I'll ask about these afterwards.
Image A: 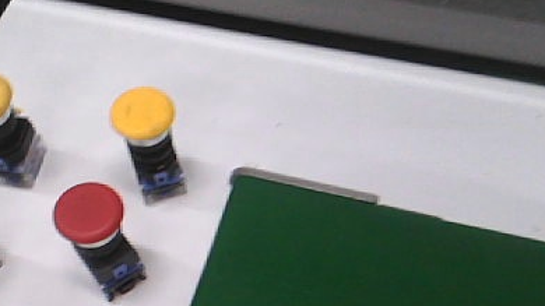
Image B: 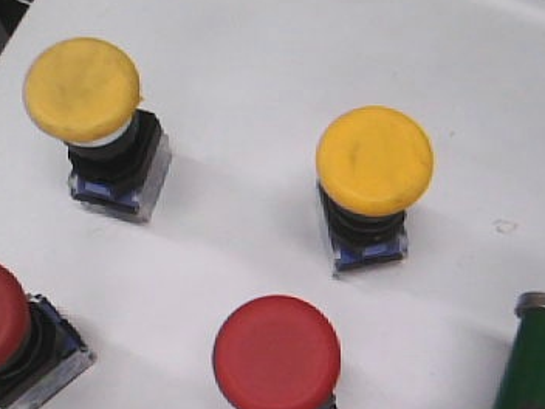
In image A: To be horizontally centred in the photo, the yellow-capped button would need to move right.
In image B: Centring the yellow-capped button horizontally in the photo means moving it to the right.
